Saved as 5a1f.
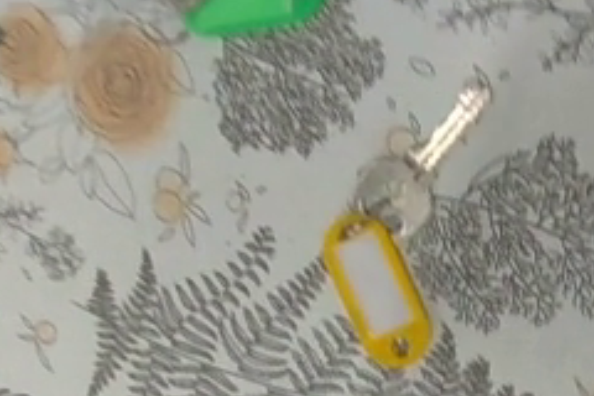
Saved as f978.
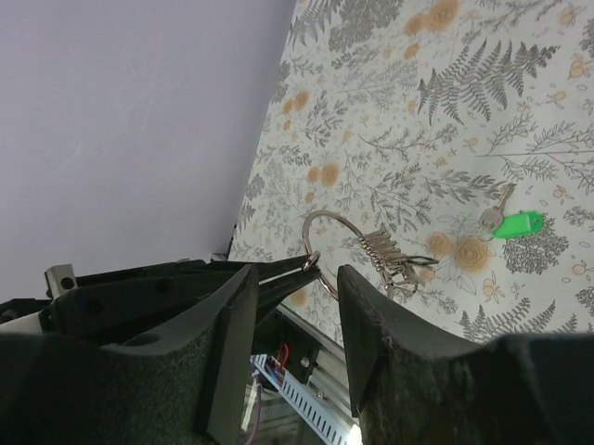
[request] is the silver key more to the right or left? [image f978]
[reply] Right
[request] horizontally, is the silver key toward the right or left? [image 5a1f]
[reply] Right
